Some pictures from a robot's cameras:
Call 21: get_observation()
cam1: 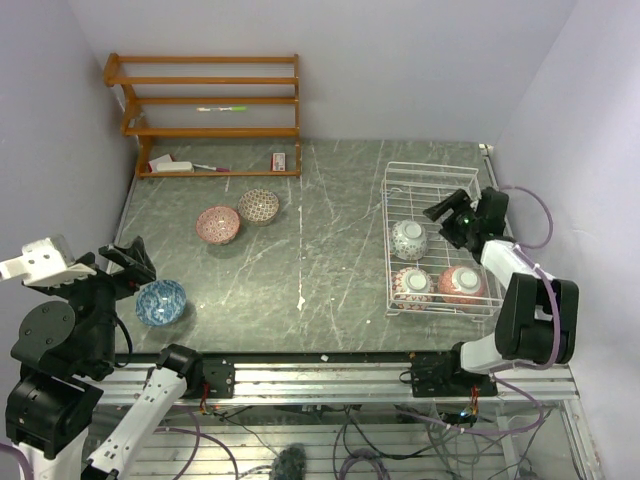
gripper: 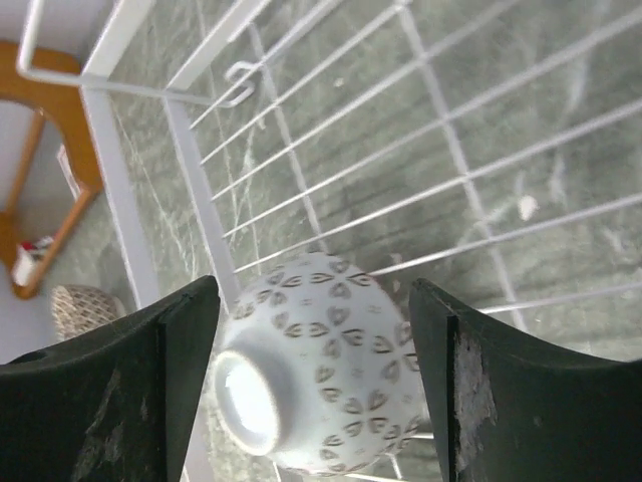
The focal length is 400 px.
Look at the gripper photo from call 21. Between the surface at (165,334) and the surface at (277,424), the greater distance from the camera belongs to the surface at (277,424).
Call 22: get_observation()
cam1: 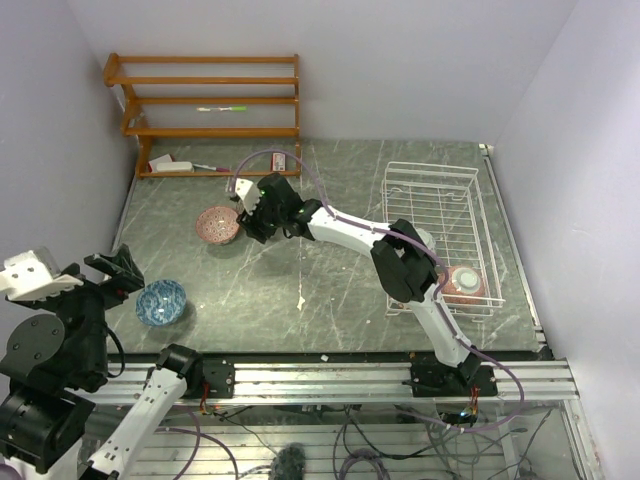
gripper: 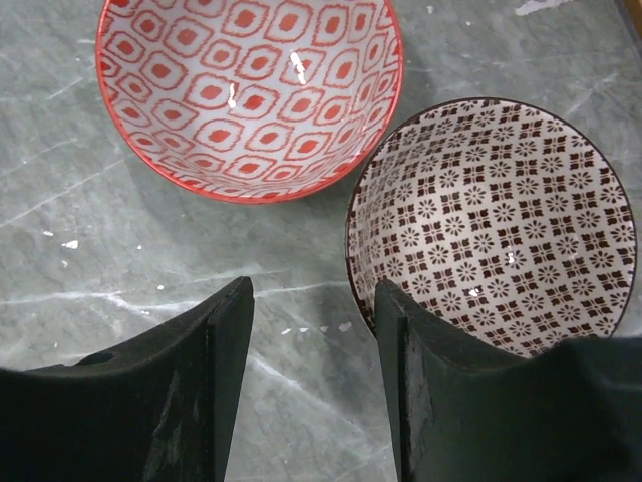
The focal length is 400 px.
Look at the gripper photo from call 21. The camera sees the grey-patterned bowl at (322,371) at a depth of 0.164 m.
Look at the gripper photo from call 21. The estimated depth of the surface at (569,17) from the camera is 0.164 m.
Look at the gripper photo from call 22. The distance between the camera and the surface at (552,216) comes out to 0.177 m.
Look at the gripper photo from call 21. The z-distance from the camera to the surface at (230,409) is 0.185 m.
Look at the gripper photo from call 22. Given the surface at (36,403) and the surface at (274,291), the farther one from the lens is the surface at (274,291).
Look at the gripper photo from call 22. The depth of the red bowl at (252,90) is 0.198 m.
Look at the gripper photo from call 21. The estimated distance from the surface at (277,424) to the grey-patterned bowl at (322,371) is 0.028 m.
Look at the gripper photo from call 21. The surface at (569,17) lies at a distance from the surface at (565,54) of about 0.015 m.
